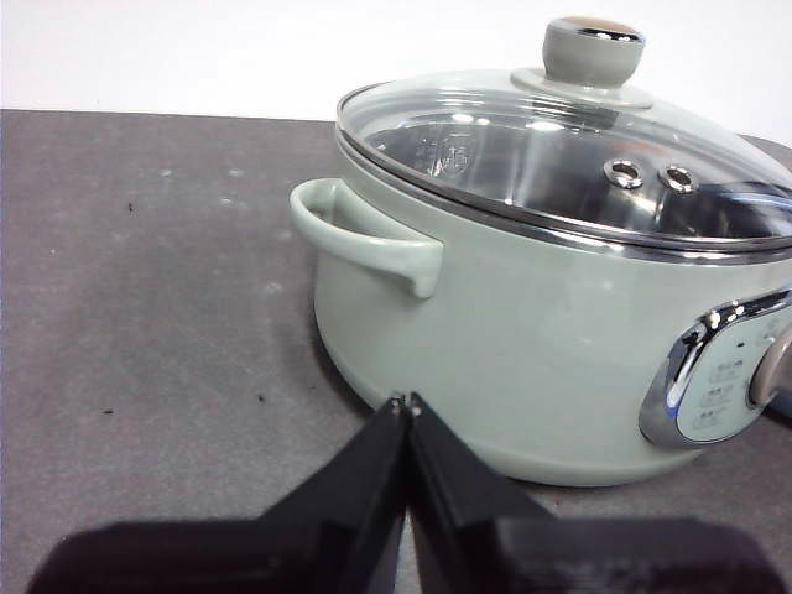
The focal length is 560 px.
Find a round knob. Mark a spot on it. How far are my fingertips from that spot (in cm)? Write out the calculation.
Where the fingertips would meet: pixel (404, 411), depth: about 13.3 cm
Round knob: pixel (589, 52), depth: about 25.1 cm
Ahead = object depth - fingertip depth = 25.1 - 13.3 = 11.8 cm
Right of the fingertips: about 8.2 cm
Down from the fingertips: about -13.6 cm
Distance = sqrt(ahead^2 + right^2 + down^2) = sqrt(11.8^2 + 8.2^2 + (-13.6)^2) = 19.8 cm
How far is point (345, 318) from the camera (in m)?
0.274
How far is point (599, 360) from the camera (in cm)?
21.9
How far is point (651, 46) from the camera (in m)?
0.897
